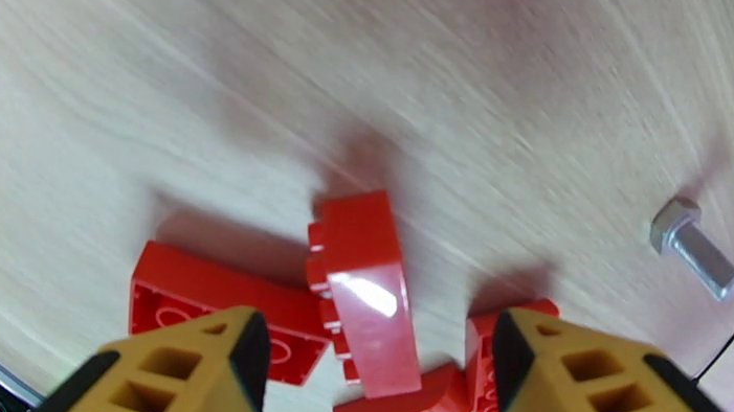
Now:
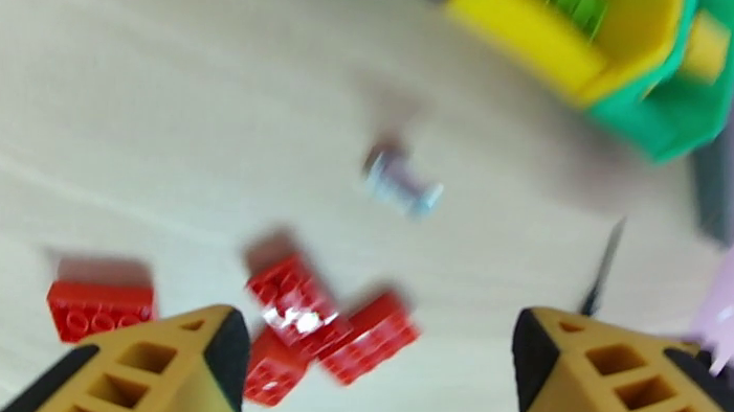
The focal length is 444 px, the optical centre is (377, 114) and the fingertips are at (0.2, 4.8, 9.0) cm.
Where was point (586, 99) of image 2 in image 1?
out of view
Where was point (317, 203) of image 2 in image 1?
[595, 242]
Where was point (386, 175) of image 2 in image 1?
[683, 234]
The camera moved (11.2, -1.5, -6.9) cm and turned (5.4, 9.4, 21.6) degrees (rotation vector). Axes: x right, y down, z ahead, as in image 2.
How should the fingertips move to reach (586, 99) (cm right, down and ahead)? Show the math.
In image 1: out of view, so can't triangulate
Estimated depth ~ 24.6 cm
Right of the camera ~ 12.7 cm
Down from the camera ~ -0.9 cm
Offset = (right, down, depth) - fingertips = (12.7, -0.9, 24.6) - (0.2, 4.8, 9.0) = (12.5, -5.7, 15.6) cm
Between the fingers? no
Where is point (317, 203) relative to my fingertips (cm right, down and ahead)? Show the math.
In image 1: (595, 242)
Lens distortion: too large to triangulate
Estimated depth ~ 23.0 cm
Right of the camera = (x - centre x) * depth / focal length = (317 - 377) * 23.0 / 444 = -3.1 cm
Down from the camera = (y - centre y) * depth / focal length = (203 - 114) * 23.0 / 444 = 4.6 cm
Offset = (right, down, depth) - fingertips = (-3.1, 4.6, 23.0) - (0.2, 4.8, 9.0) = (-3.3, -0.2, 14.0) cm
Between the fingers? no
